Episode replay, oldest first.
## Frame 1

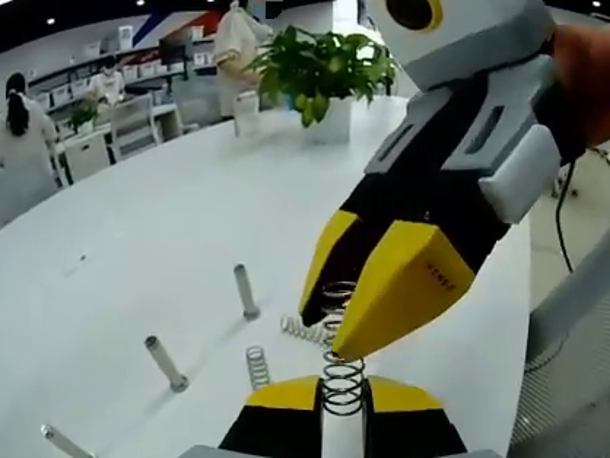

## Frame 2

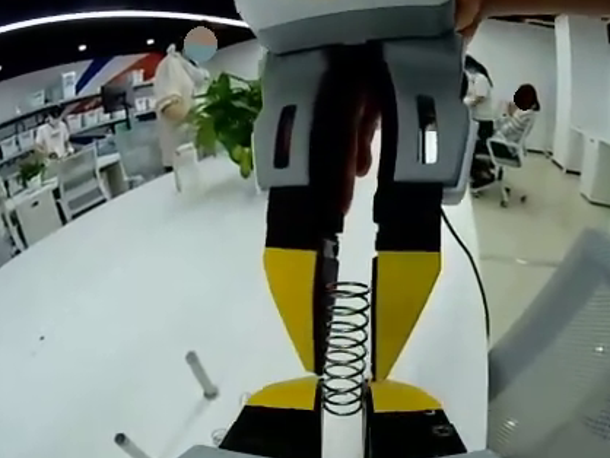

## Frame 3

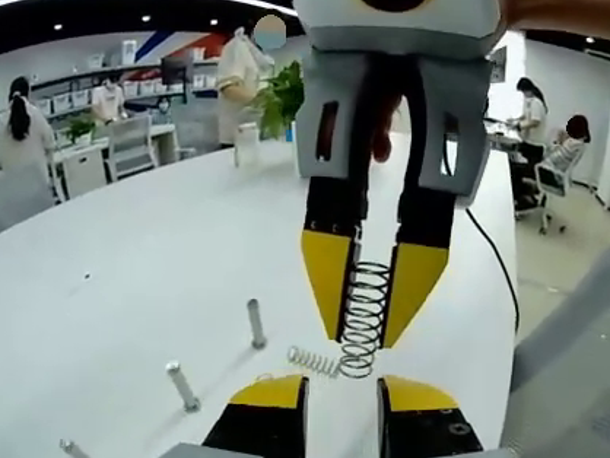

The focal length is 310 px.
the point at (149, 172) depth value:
105.8 centimeters
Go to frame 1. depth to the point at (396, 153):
12.8 centimeters
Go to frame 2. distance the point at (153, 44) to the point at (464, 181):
691.1 centimeters
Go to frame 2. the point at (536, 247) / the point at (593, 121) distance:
303.3 centimeters
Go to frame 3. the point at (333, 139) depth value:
12.2 centimeters
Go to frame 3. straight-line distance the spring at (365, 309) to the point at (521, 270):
216.7 centimeters
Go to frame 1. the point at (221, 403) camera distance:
21.0 centimeters
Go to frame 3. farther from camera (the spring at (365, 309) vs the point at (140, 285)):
the point at (140, 285)
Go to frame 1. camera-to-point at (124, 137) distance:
250.9 centimeters
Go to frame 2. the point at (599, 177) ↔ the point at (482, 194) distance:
143.8 centimeters
